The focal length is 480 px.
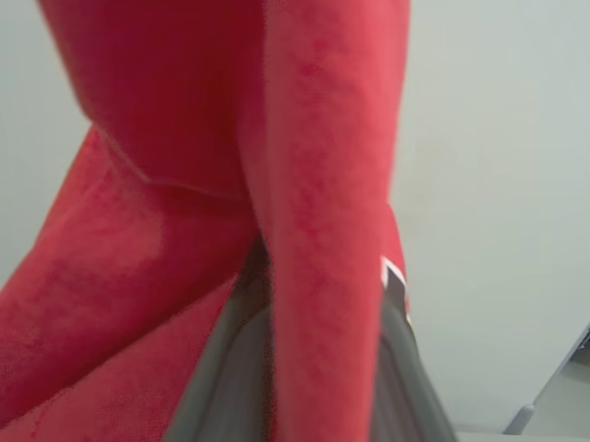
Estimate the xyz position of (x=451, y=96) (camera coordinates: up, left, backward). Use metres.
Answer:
(0.192, -0.243, -0.712)

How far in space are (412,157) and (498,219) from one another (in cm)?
24.4

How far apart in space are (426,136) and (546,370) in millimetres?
740

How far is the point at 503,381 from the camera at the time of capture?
1.104 meters

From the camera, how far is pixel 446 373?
1.009 meters

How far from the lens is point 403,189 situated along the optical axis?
0.758m

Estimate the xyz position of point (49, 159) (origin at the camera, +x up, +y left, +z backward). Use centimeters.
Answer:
(7.4, 29.9, -56.5)

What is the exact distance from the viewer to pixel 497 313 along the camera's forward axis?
0.983 meters

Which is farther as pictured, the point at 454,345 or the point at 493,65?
the point at 454,345

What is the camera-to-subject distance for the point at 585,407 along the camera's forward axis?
196.5 centimetres

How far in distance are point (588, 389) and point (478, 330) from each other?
1596mm

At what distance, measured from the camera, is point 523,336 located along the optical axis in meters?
1.050

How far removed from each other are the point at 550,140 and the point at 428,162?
0.249 metres

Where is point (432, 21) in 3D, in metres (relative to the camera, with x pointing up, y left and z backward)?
(0.283, -0.196, -0.645)

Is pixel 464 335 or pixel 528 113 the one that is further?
pixel 464 335

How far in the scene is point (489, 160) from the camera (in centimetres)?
79.4

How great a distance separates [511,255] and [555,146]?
0.730ft

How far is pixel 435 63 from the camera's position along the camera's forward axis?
0.678 m

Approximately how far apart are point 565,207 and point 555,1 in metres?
0.397

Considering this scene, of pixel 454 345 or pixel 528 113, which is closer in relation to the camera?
pixel 528 113

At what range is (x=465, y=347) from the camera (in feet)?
3.269
